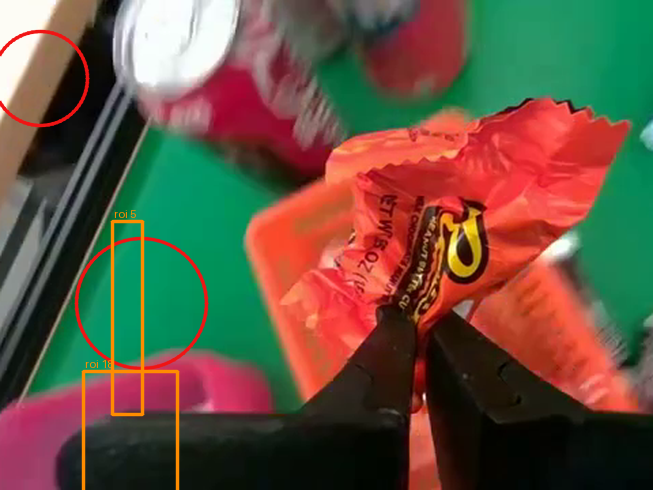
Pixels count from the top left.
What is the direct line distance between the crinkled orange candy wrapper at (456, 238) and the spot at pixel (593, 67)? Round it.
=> roughly 21 centimeters
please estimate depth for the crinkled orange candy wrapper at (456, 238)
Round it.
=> roughly 9 centimeters
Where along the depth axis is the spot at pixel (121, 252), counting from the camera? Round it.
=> roughly 31 centimeters
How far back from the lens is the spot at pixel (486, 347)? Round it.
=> roughly 8 centimeters
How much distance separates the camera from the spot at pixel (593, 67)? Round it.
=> roughly 23 centimeters
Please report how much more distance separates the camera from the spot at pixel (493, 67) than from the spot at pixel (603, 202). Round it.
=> roughly 4 centimeters
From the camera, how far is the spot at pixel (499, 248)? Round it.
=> roughly 9 centimeters
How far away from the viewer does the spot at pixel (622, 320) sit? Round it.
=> roughly 20 centimeters
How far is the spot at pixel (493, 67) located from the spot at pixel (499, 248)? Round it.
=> roughly 21 centimeters
